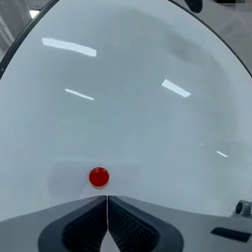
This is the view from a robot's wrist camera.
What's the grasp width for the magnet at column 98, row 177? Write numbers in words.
Three centimetres
